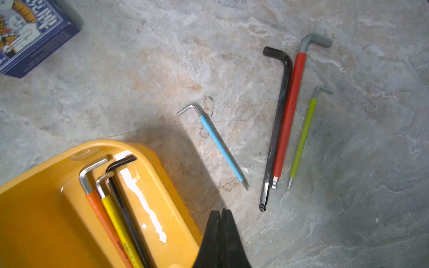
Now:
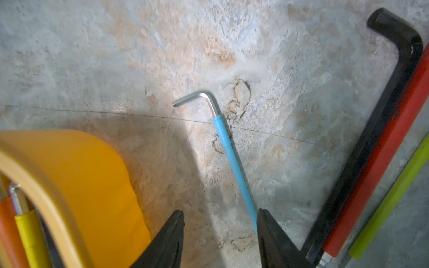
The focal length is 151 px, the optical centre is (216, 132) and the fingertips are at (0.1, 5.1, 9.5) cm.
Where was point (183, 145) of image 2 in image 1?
[184, 138]
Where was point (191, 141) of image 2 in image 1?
[188, 135]
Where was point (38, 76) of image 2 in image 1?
[98, 121]
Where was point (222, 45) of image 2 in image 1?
[193, 81]
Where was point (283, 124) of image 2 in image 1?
[235, 113]
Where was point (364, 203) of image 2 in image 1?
[286, 145]
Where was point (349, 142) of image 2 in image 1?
[272, 114]
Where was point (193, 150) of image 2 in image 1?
[190, 140]
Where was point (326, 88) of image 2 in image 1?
[252, 90]
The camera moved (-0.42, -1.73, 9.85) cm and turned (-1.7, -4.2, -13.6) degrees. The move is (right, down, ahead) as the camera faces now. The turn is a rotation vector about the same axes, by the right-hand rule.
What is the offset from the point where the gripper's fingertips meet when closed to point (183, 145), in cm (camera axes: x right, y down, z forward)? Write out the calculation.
Same point in image 1: (184, 138)
Lens distortion: small
Corrected for the turn = (184, 138) rotated by (1.7, 4.2, 13.6) degrees = (195, 127)
Shift in y = 127 - 145 = -18 px
Pixels from centre = 127 - 132 = -5 px
Depth = (focal length × move down - pixels from centre × move ahead) / shift = (151 × (-1.73) - (-5) × 9.85) / (-18) = (-261.23 - (-49.25)) / (-18) = -211.98 / (-18) = 11.8 cm
Right of the camera = (x - centre x) × depth / focal length = (183 - 216) × 11.8 / 151 = -2.6 cm
Down from the camera = (y - centre y) × depth / focal length = (145 - 132) × 11.8 / 151 = 1.0 cm
Offset = (right, down, depth) - fingertips = (-2.6, 1.0, 11.8) - (0.1, 5.1, 9.5) = (-2.7, -4.1, 2.3) cm
Between the fingers? no
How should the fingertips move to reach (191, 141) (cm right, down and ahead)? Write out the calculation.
Same point in image 1: (188, 135)
Lens distortion: small
Corrected for the turn = (188, 135) rotated by (1.7, 4.2, 13.6) degrees = (200, 125)
Shift in y = 125 - 141 = -16 px
Pixels from centre = 125 - 132 = -7 px
Depth = (focal length × move down - pixels from centre × move ahead) / shift = (151 × (-1.73) - (-7) × 9.85) / (-16) = (-261.23 - (-68.95)) / (-16) = -192.28 / (-16) = 12.0 cm
Right of the camera = (x - centre x) × depth / focal length = (191 - 216) × 12.0 / 151 = -2.0 cm
Down from the camera = (y - centre y) × depth / focal length = (141 - 132) × 12.0 / 151 = 0.7 cm
Offset = (right, down, depth) - fingertips = (-2.0, 0.7, 12.0) - (0.1, 5.1, 9.5) = (-2.1, -4.4, 2.5) cm
Between the fingers? no
